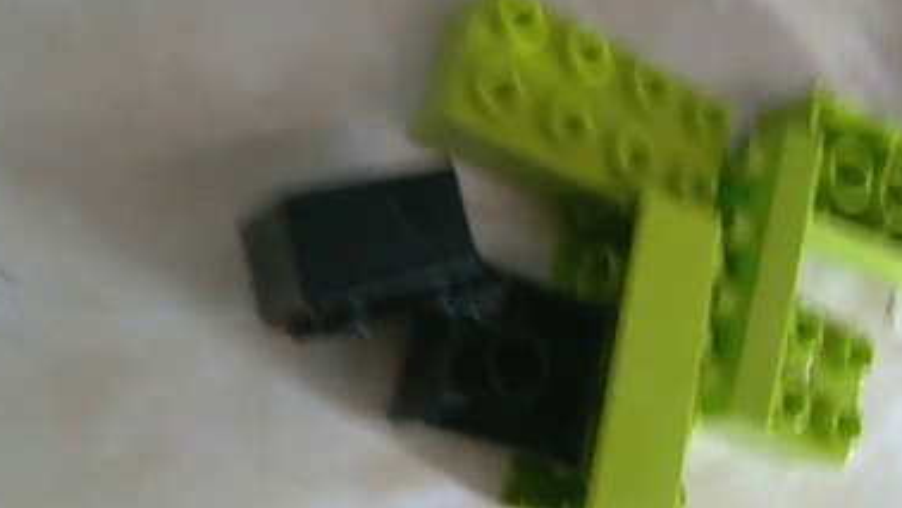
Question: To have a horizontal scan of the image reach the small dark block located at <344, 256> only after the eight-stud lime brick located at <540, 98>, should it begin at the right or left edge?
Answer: Right

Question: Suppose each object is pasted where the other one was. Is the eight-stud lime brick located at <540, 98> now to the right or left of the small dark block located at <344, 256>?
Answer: Left

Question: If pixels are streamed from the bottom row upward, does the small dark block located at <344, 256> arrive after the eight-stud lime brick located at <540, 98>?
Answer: No

